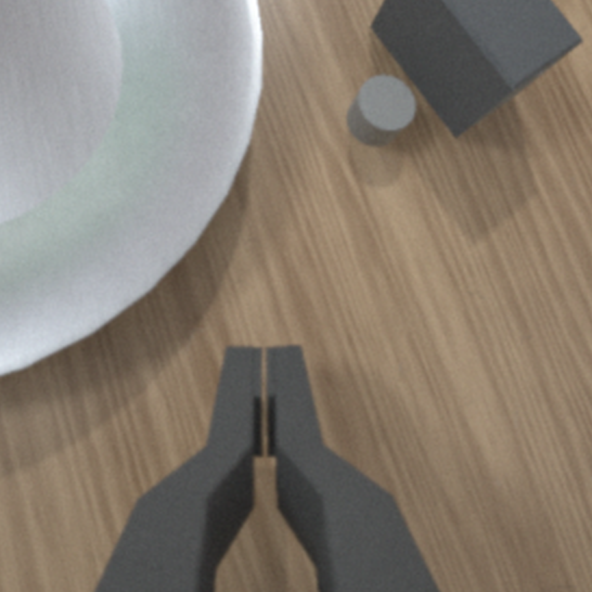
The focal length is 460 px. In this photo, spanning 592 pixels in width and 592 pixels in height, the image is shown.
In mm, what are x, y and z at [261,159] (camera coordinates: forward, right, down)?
(144, -13, -45)

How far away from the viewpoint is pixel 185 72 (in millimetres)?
129

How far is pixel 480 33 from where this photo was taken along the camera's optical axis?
13.0 cm

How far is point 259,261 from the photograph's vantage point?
140 millimetres

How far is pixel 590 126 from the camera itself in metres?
0.175

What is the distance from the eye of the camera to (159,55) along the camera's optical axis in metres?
0.131

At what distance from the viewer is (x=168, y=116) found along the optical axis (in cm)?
12.7

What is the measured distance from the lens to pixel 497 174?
0.163 meters

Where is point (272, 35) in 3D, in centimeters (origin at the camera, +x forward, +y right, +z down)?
(15.0, -1.0, -9.0)

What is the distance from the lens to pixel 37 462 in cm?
11.9

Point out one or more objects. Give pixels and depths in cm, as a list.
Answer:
- block (471, 24): 13.0 cm
- cap (380, 111): 14.2 cm
